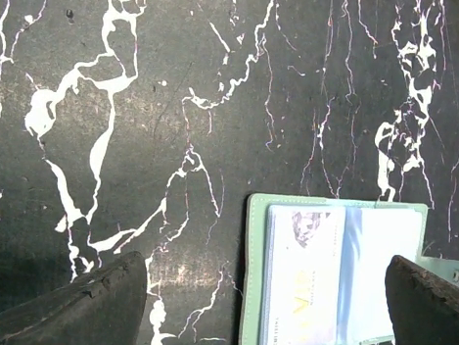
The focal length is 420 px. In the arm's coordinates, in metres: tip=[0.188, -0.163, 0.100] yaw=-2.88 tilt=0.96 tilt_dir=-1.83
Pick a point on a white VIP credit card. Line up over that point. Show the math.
White VIP credit card: at (305, 228)
Where the gripper would land: (170, 235)
Gap right in the image ≈ 0.081 m
Gap up in the image ≈ -0.001 m
Image right, in the arm's axes = (cos(yaw), sin(yaw)) = (cos(-2.88), sin(-2.88)) = (-0.966, -0.259)
Image up, in the arm's axes = (-sin(yaw), cos(yaw)) = (0.259, -0.966)
Move = gap right · image right + gap up · image up = 0.081 · (-0.966, -0.259) + (-0.001) · (0.259, -0.966) = (-0.079, -0.020) m
Goal = tip + move = (0.188, -0.163) + (-0.079, -0.020) = (0.109, -0.183) m
Length of the move = √((-0.079)² + (-0.020)²) = 0.081 m
Lined up before moving (within 0.02 m)? 0.081 ≥ 0.02, so no
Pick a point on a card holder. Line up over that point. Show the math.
Card holder: at (369, 231)
Where the gripper would land: (170, 235)
Gap right in the image ≈ 0.136 m
Gap up in the image ≈ -0.006 m
Image right, in the arm's axes = (cos(yaw), sin(yaw)) = (cos(-2.88), sin(-2.88)) = (-0.966, -0.259)
Image up, in the arm's axes = (-sin(yaw), cos(yaw)) = (0.259, -0.966)
Move = gap right · image right + gap up · image up = 0.136 · (-0.966, -0.259) + (-0.006) · (0.259, -0.966) = (-0.133, -0.029) m
Goal = tip + move = (0.188, -0.163) + (-0.133, -0.029) = (0.055, -0.192) m
Length of the move = √((-0.133)² + (-0.029)²) = 0.136 m
Lined up before moving (within 0.02 m)? 0.136 ≥ 0.02, so no
